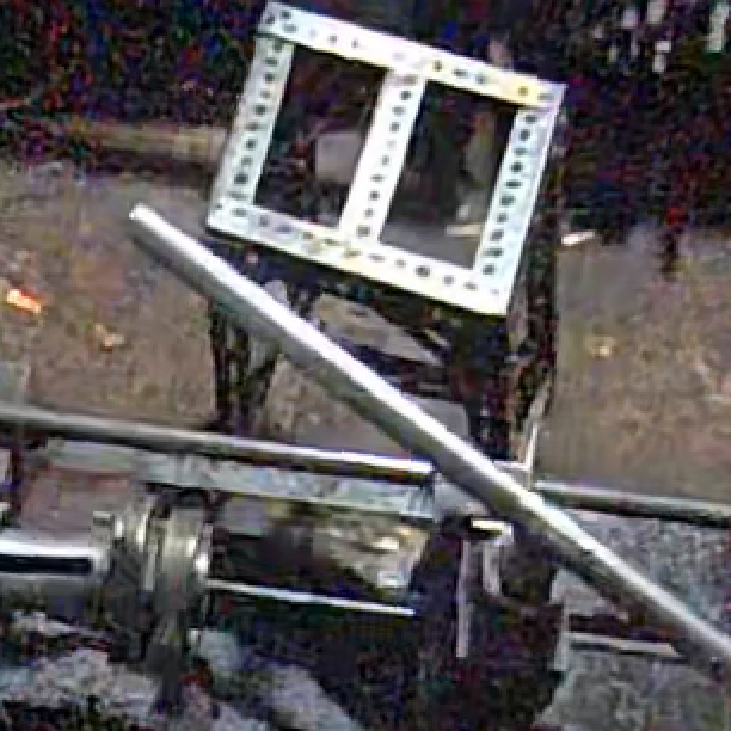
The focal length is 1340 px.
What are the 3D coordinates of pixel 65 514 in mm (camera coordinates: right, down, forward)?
(-186, 92, 816)

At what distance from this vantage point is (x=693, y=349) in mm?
1718

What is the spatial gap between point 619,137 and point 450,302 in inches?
28.62

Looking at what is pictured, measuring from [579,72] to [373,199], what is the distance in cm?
69.3

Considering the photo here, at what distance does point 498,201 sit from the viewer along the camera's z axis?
108.9cm

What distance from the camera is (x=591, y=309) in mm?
1740

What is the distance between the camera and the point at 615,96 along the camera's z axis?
5.457ft

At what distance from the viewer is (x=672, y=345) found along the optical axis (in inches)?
67.52

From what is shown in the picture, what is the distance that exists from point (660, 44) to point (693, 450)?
497 mm

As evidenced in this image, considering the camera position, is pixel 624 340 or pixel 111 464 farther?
pixel 624 340

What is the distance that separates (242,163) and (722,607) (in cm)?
50.6

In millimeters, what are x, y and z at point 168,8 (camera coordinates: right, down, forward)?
(-258, -467, 1747)

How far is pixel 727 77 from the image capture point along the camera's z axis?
5.529ft

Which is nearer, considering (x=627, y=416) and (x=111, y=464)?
(x=111, y=464)

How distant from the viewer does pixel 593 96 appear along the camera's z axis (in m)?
1.680

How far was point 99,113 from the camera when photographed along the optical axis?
5.833 ft

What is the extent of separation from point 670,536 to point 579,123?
95.5 centimetres

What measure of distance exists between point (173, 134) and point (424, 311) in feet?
2.528

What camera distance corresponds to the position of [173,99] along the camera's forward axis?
5.810 feet

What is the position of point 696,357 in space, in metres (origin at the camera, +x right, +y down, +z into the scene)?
(0.418, -0.010, 1.718)
